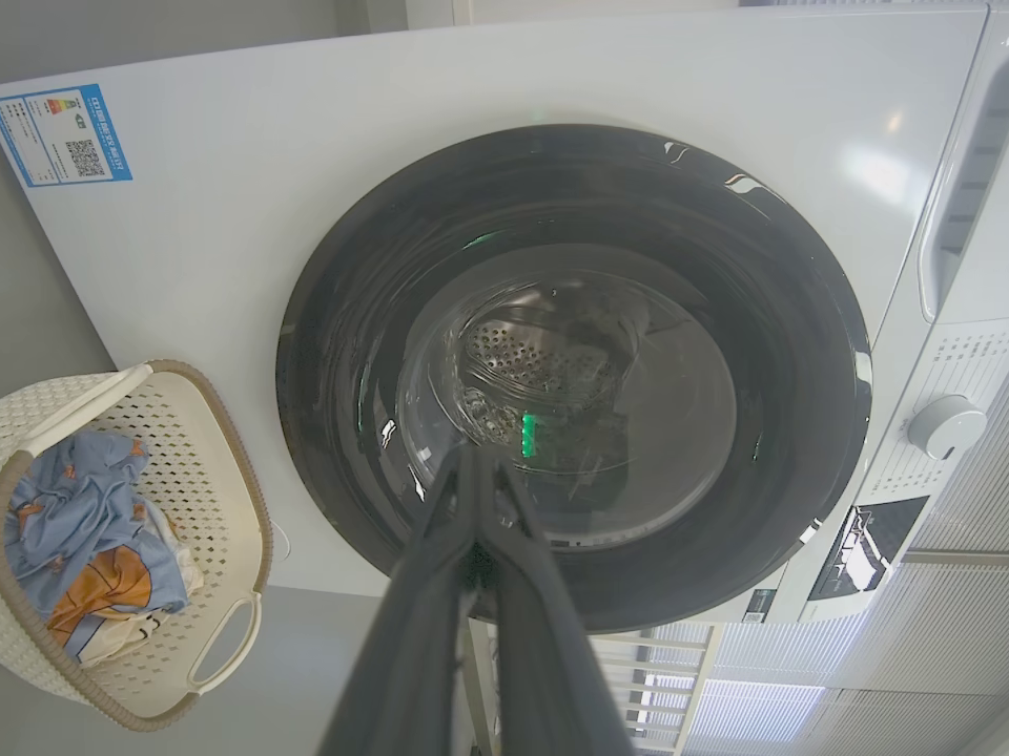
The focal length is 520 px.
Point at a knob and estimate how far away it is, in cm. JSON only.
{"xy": [946, 425], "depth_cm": 39.2}
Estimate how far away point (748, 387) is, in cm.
39.6
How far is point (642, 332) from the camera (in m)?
0.438
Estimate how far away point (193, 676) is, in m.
0.467
